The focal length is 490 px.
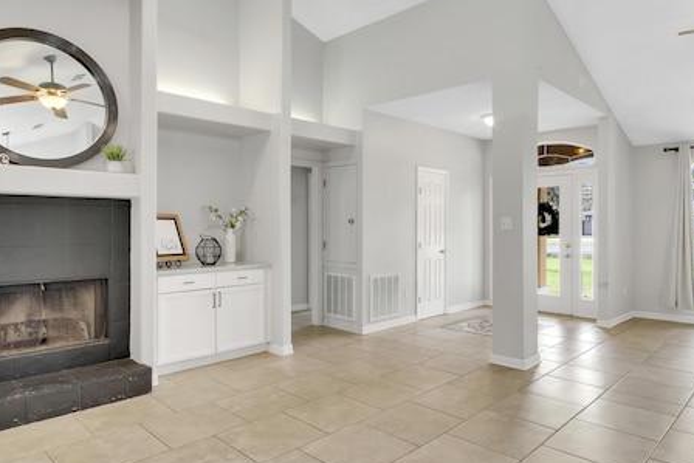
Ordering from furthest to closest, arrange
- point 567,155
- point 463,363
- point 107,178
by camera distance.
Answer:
point 567,155
point 463,363
point 107,178

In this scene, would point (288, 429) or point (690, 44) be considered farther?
point (690, 44)

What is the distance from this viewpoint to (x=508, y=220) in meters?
4.44

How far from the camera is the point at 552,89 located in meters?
4.80

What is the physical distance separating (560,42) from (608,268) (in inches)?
119

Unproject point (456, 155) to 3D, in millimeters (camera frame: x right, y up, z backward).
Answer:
(1617, 1121, -7122)

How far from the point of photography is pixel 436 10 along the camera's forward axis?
5.05m

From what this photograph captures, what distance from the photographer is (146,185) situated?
13.1ft

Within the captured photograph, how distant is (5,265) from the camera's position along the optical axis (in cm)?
365

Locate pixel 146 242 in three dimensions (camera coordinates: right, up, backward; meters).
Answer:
(-1.60, -0.08, -4.01)

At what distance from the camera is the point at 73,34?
12.8 feet

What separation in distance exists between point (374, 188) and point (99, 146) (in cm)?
301

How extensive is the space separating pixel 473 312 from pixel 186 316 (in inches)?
166

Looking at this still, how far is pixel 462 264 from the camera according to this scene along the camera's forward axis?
7.25 meters

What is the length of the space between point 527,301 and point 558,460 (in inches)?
74.1

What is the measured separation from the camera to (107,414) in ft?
11.5

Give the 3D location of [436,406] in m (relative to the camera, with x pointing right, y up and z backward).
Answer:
(0.65, -1.26, -3.53)

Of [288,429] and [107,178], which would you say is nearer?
[288,429]

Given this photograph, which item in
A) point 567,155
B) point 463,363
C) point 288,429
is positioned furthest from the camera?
point 567,155

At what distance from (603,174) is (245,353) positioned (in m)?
4.90

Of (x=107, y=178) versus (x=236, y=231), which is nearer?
(x=107, y=178)

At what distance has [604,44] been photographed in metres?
4.93

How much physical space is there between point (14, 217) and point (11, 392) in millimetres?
1223
